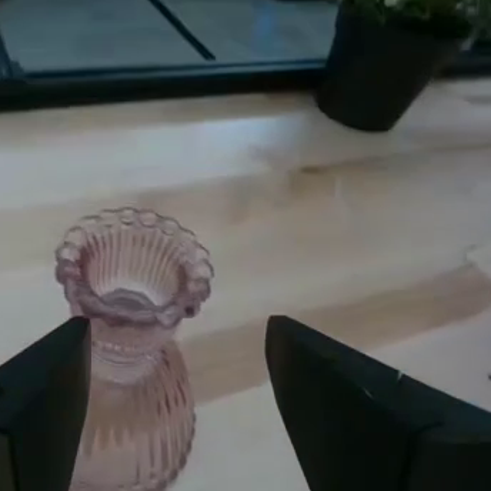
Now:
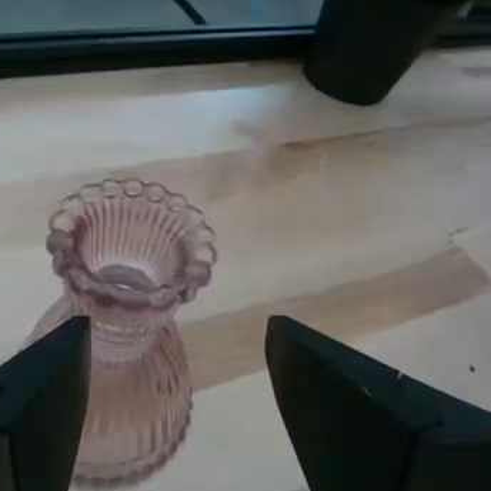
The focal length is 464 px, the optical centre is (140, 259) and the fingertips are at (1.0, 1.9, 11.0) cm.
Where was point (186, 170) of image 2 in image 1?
[207, 193]
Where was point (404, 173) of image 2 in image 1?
[416, 194]
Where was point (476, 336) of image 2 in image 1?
out of view
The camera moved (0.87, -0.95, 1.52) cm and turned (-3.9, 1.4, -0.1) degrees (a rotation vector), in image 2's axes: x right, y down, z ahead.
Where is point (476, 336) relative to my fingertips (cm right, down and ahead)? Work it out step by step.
Same point in image 1: out of view, so can't triangulate
Depth ~ 23.1 cm
Right of the camera ~ 16.9 cm
Down from the camera ~ 3.9 cm
Offset = (right, down, depth) - fingertips = (16.9, 3.9, 23.1) - (1.0, 1.9, 11.0) = (15.9, 2.0, 12.1) cm
Between the fingers? no
